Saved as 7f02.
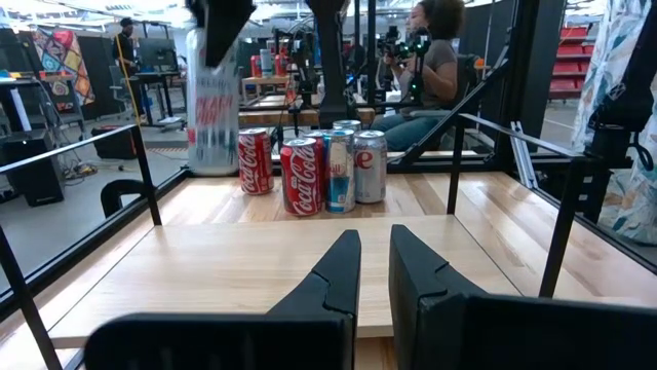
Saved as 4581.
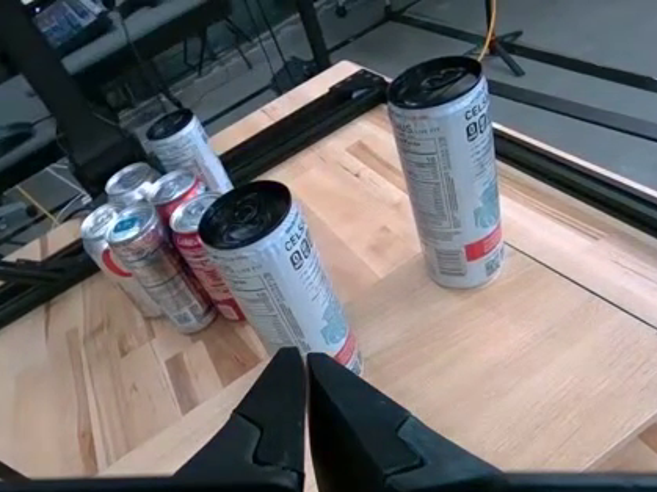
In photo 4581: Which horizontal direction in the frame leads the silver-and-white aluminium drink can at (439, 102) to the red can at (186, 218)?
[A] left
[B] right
A
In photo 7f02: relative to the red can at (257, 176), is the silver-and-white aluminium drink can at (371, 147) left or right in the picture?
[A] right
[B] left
A
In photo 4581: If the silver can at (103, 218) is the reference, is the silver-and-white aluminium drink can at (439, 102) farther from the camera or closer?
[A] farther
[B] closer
B
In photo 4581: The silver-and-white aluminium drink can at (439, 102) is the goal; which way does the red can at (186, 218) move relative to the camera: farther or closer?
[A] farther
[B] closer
B
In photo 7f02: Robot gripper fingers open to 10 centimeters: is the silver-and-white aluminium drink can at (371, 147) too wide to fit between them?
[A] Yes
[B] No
B
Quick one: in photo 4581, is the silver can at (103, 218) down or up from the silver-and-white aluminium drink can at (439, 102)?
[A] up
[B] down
B
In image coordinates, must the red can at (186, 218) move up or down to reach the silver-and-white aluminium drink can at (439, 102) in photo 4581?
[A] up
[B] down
A
